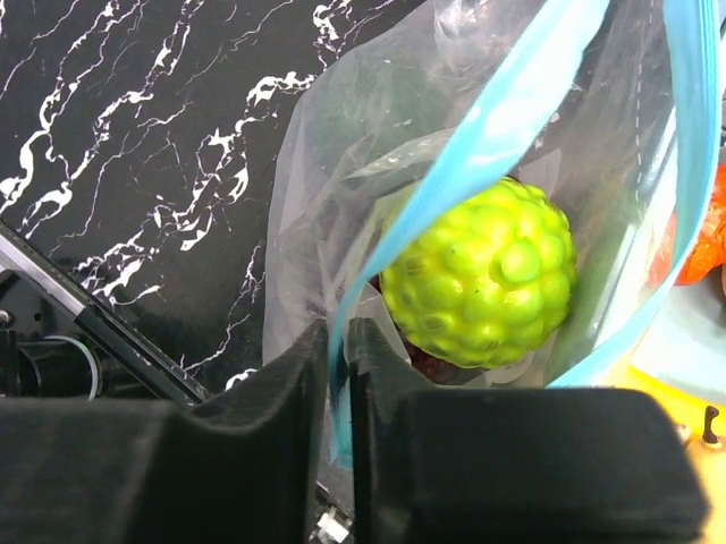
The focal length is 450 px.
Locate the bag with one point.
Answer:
(329, 193)

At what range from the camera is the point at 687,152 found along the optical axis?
130 mm

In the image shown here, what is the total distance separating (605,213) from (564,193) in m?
0.041

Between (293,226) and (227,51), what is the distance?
153 millimetres

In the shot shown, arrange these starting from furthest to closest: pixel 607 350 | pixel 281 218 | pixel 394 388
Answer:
pixel 281 218, pixel 607 350, pixel 394 388

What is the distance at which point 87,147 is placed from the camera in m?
0.354

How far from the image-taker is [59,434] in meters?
0.031

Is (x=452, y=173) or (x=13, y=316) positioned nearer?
(x=452, y=173)

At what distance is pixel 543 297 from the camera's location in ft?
0.470

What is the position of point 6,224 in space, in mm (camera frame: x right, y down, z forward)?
(-289, -42, 357)

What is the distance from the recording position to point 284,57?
34.0 centimetres

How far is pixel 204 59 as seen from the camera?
348 mm

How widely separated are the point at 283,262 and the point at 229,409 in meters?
0.255

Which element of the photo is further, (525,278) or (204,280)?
(204,280)

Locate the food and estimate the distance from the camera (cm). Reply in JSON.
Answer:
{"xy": [488, 272], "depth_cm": 13.8}

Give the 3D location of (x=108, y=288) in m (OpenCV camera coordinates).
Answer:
(-0.196, 0.009, 0.340)

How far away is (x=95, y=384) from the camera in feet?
1.030

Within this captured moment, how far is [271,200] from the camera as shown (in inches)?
13.01

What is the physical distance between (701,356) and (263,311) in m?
0.292
